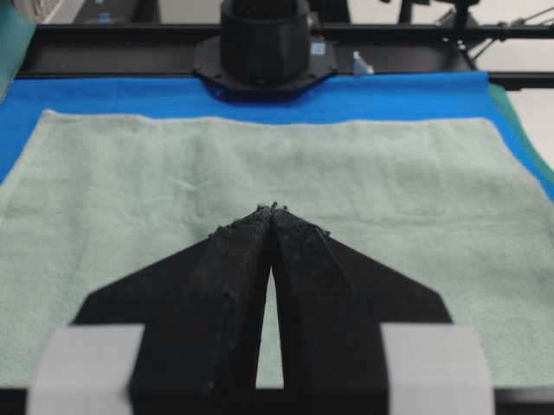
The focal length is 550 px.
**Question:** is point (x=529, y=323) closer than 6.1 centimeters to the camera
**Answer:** no

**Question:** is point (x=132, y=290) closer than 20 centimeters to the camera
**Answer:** yes

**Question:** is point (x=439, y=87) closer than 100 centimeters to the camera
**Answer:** yes

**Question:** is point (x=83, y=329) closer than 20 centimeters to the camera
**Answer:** yes

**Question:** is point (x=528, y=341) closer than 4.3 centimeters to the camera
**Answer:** no

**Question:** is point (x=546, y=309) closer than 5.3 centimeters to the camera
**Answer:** no

